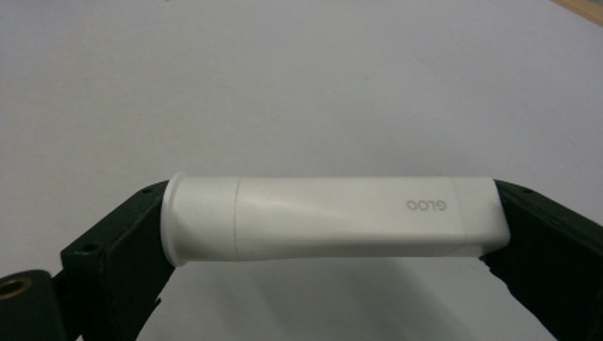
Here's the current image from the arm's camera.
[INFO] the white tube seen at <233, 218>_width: 2 centimeters.
